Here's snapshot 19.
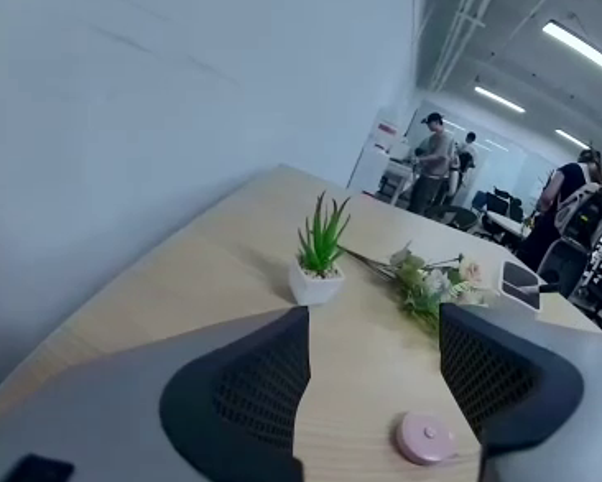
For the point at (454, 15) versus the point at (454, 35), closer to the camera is the point at (454, 15).
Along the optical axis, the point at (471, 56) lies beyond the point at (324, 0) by 225.1 cm.
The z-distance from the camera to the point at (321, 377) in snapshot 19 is 23.4 cm.
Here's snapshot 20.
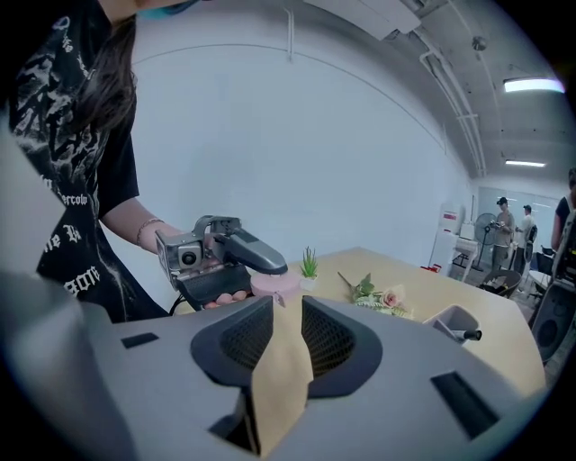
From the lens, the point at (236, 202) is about 66.7 cm away.
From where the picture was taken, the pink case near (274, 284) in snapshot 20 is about 12.6 cm away.
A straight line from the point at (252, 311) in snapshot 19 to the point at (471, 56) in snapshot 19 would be 499.6 cm long.
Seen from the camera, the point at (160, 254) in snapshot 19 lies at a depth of 30.6 cm.
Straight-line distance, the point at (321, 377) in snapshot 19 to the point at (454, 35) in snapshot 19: 391.7 cm.
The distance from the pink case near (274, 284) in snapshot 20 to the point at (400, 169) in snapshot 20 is 146.2 cm.
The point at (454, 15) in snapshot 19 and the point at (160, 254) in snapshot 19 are 362.8 cm apart.
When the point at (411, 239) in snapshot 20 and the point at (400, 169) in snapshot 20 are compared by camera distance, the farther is the point at (411, 239) in snapshot 20.
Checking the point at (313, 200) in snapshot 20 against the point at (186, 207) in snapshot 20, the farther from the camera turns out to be the point at (313, 200) in snapshot 20.
